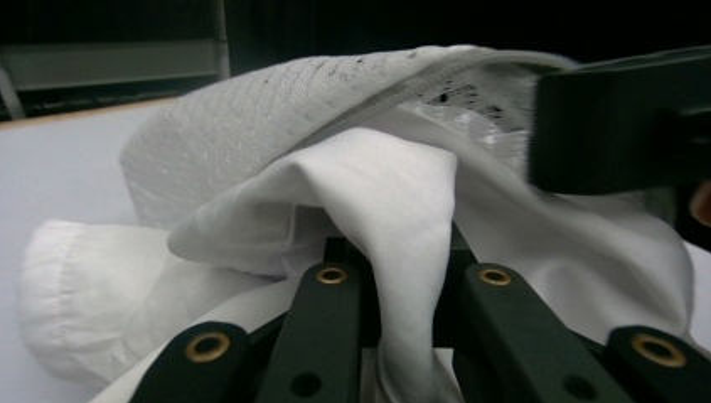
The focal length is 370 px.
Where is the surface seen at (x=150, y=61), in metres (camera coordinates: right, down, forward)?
(-0.823, -0.563, 1.464)

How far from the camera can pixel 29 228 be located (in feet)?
0.758

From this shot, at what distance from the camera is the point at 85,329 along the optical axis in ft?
0.506

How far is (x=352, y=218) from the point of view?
3.12 inches

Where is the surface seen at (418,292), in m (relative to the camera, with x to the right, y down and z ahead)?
(0.013, 0.019, 0.076)

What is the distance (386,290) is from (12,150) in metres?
0.361

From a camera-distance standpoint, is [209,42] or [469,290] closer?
[469,290]

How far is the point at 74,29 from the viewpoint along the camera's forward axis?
1.291 m

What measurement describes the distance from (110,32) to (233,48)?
453 millimetres

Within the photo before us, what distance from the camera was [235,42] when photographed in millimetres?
1596

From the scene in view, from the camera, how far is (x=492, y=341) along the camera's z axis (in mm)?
60

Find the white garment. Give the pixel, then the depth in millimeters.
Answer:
(395, 220), 80 millimeters

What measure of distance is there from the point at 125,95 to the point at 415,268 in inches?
68.91

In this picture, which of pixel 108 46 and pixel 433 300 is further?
pixel 108 46

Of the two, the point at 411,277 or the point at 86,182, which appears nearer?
the point at 411,277

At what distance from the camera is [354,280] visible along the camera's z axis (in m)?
0.074

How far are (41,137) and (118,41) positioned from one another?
1.352 meters

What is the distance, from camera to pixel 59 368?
14.8 cm
